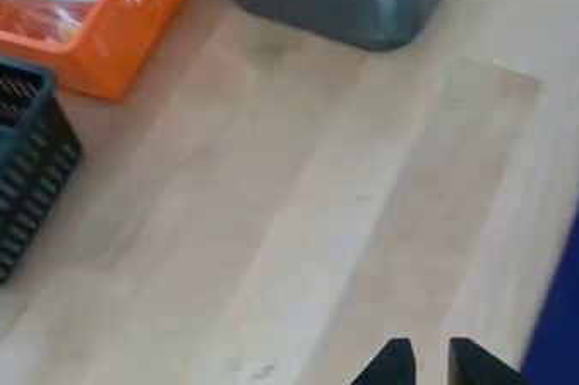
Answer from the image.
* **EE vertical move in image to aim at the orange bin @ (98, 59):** up
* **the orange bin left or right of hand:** left
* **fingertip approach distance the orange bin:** 19 cm
